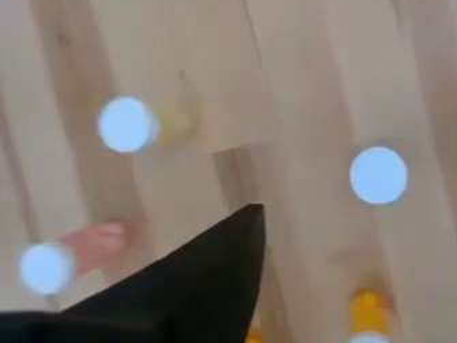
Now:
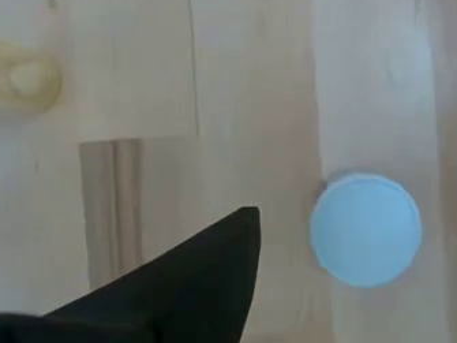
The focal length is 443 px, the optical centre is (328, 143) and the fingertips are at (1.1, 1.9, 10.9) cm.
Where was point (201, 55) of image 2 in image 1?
[272, 88]
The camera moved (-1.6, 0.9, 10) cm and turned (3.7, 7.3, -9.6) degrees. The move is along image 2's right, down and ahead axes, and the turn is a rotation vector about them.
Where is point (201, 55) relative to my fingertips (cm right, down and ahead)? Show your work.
Match in image 1: (272, 88)
Lens distortion: small
Without the rotation = (272, 88) rotated by (-3.7, -7.3, 9.6) degrees = (222, 102)
Parallax in y = 102 - 55 = 47 px
Pixels from centre = 102 - 143 = -41 px
Depth = (focal length * move down - pixels from centre * move ahead) / parallax = (443 * 0.9 - (-41) * 10) / 47 = (398.7 - (-410)) / 47 = 808.7 / 47 = 17.2 cm
Right of the camera = (x - centre x) * depth / focal length = (201 - 328) * 17.2 / 443 = -4.9 cm
Down from the camera = (y - centre y) * depth / focal length = (55 - 143) * 17.2 / 443 = -3.4 cm
Offset = (right, down, depth) - fingertips = (-4.9, -3.4, 17.2) - (1.1, 1.9, 10.9) = (-6.0, -5.3, 6.3) cm
Between the fingers? no
